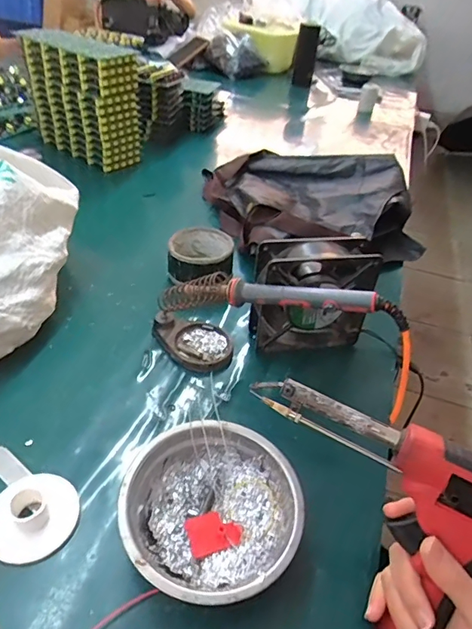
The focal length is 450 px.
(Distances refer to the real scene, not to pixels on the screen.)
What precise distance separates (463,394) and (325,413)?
1.320 m

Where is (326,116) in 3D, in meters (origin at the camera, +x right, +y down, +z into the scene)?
(0.261, -0.574, 1.318)

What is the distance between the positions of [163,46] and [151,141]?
119.3 cm

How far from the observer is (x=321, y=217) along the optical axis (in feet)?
2.266

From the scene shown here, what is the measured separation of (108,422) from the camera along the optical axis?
16.22 inches

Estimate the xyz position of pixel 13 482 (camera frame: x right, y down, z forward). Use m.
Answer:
(-0.176, 0.133, 0.360)

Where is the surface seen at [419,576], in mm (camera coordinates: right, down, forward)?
(121, 173, 300)

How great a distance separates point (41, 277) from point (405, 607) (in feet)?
1.407

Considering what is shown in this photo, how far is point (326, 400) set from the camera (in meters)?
0.314

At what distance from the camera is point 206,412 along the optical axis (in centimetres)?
43.3

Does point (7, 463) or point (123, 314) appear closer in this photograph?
point (7, 463)

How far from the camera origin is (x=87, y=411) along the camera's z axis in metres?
0.419

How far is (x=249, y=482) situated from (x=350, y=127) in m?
0.957

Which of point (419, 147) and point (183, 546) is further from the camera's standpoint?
point (419, 147)

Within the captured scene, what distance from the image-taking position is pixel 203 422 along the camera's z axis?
1.204 feet

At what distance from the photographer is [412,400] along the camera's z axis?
2.014 ft

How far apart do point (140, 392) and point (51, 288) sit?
6.31 inches

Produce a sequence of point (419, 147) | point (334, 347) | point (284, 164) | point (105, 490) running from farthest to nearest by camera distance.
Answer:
point (419, 147), point (284, 164), point (334, 347), point (105, 490)

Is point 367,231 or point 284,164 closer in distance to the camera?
point 367,231

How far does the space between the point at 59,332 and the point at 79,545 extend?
242 mm

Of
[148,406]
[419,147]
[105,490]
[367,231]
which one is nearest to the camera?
[105,490]

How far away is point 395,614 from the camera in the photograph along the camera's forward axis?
299 millimetres

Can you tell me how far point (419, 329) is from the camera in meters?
1.634
